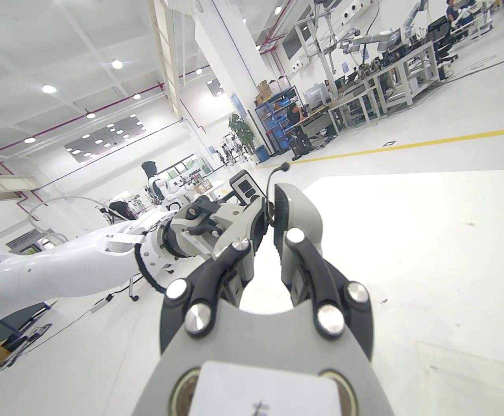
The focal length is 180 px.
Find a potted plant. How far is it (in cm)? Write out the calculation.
Location: (238, 126)
Edge pixels: (230, 116), (255, 148)
Size in pixels = √((255 − 230)² + (148 − 116)²) = 41 px
Physical size ≈ 126.6 cm
Depth = focal length × physical size / size in pixels = 180 × 126.6 / 41 = 555.8 cm
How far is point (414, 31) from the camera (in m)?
3.160
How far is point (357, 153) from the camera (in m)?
2.619
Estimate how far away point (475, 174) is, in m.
0.383
